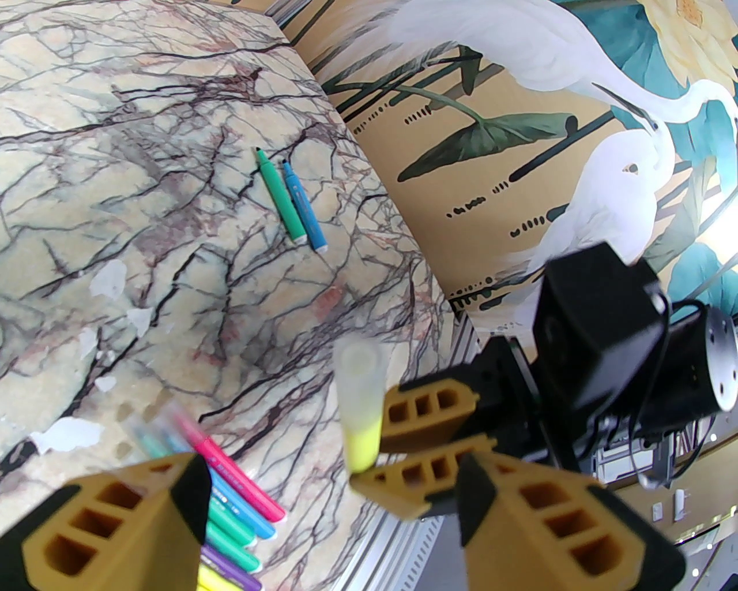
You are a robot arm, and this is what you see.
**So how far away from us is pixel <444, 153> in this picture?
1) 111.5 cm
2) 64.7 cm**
2

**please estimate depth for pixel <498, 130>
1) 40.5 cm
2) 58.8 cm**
2

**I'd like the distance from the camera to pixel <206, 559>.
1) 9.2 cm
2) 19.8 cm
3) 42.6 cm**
2

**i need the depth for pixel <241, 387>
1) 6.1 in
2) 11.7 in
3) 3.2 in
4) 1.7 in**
2

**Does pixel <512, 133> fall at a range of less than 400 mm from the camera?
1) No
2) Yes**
1

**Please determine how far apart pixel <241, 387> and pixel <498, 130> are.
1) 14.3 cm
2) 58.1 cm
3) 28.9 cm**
2

